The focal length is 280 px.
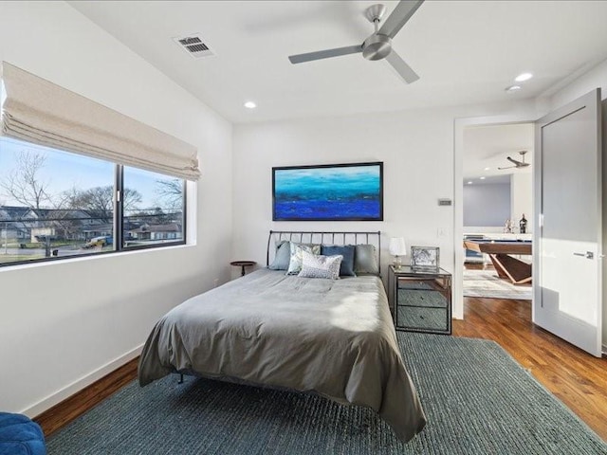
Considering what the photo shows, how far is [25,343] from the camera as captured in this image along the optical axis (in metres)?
1.79

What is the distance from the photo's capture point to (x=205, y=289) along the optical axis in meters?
3.70

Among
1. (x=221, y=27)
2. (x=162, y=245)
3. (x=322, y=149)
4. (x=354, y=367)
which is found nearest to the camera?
(x=354, y=367)

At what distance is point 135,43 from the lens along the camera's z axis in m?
2.40

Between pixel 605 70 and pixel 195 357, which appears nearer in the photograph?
pixel 195 357

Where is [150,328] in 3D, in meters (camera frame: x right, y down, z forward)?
(-1.54, 1.01, 2.83)

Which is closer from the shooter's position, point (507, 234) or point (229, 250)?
point (229, 250)

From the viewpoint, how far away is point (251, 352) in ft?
5.92

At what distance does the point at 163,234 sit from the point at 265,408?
85.3 inches

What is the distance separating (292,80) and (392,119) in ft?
5.19

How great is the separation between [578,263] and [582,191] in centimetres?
72

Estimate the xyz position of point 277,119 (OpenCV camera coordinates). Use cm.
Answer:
(-39, -159, 417)

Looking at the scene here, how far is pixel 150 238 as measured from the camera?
299 cm

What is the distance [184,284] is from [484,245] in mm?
5609

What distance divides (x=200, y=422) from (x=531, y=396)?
229 cm

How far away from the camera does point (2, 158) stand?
5.90 feet

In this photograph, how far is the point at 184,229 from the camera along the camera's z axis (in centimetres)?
349

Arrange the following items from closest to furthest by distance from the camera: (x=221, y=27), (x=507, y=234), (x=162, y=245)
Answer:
(x=221, y=27) < (x=162, y=245) < (x=507, y=234)

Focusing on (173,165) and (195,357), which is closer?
(195,357)

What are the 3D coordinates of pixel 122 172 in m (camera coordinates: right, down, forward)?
(-1.70, -0.51, 2.65)

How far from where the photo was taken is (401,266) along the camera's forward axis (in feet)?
11.9

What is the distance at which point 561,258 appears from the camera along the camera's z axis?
3043 mm

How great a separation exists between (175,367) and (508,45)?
12.0ft
